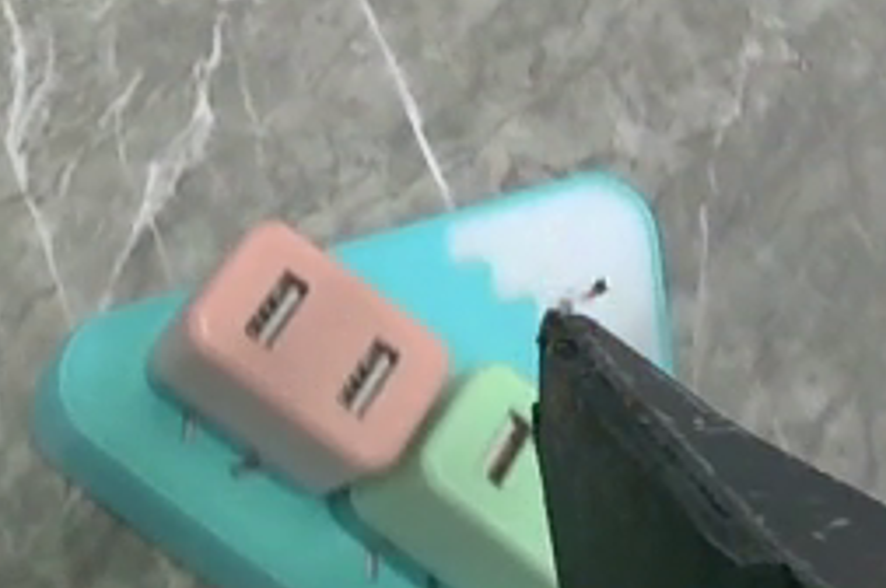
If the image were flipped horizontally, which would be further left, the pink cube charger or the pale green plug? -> the pale green plug
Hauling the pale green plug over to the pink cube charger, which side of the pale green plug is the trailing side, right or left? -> right
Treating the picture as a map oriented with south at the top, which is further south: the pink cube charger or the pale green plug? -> the pink cube charger
